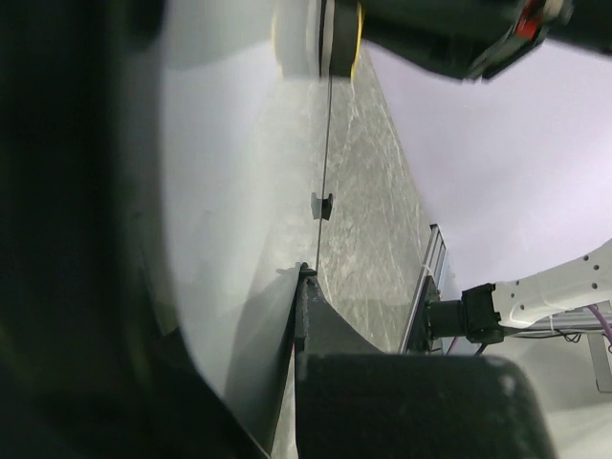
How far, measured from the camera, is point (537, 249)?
32.42 inches

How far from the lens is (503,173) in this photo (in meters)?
0.772

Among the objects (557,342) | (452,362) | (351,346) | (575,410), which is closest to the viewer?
(452,362)

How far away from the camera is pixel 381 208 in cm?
60.3

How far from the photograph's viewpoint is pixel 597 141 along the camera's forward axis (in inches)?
26.75

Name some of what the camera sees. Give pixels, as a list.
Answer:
- board [229, 210]

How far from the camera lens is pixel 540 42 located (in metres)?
0.165

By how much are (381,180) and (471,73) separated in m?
0.430

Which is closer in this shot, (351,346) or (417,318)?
(351,346)

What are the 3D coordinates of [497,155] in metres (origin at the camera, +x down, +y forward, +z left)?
(-0.157, 0.759, -0.395)

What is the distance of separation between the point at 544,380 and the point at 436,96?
889 millimetres

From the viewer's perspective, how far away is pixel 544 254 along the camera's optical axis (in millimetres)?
824

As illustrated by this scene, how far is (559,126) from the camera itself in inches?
27.22

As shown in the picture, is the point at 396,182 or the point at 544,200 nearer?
the point at 396,182

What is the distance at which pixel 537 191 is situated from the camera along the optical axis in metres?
0.763

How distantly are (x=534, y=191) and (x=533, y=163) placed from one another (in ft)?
0.200

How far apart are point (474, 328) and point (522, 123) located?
410mm

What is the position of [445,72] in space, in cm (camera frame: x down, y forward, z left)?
(-8.8, 20.3, -7.7)
